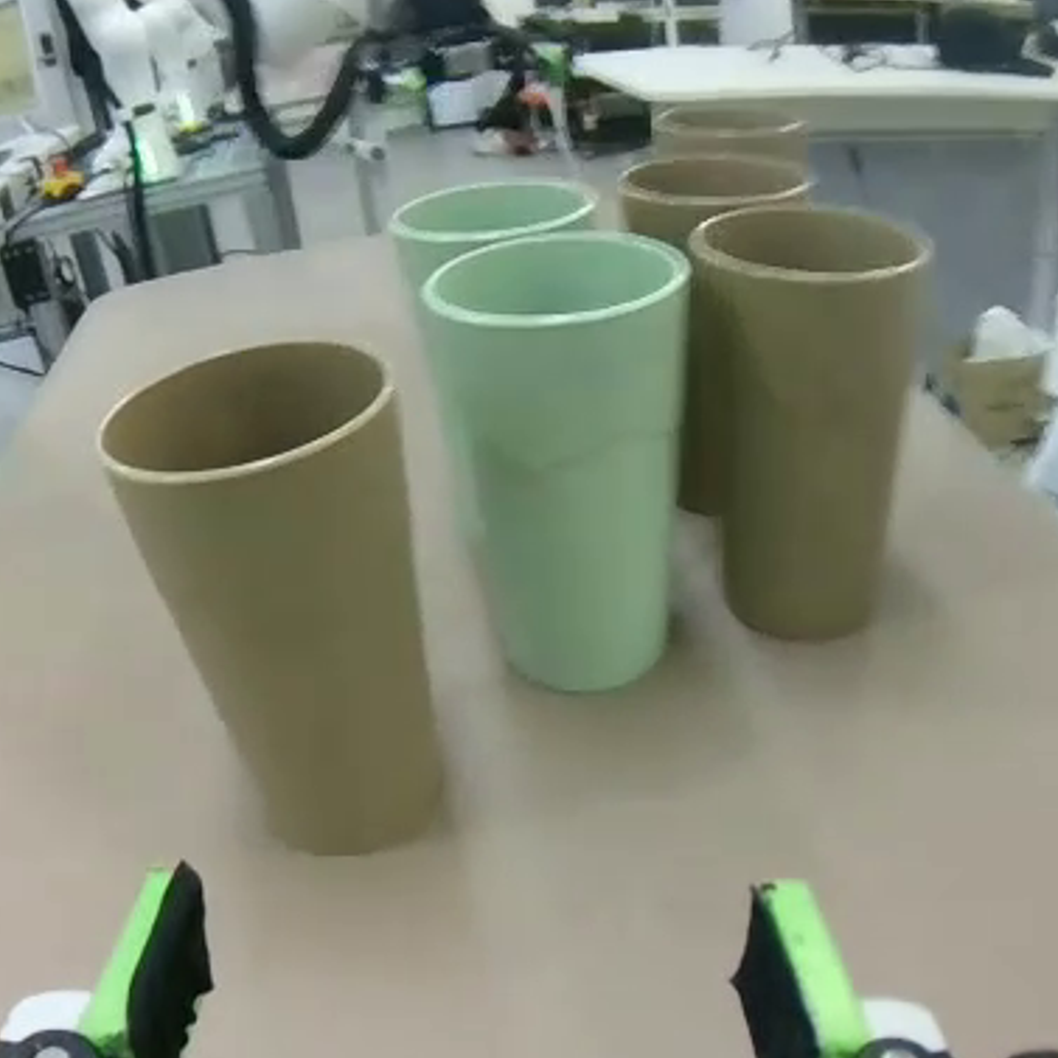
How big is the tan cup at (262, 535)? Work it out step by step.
True size ≈ 17.0 cm
Edges: (239, 352), (303, 847)
Size in pixels = √((303 - 239)² + (847 - 352)²) = 499 px
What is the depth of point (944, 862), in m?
0.291
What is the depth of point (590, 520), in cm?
33.6
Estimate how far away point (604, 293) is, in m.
0.361
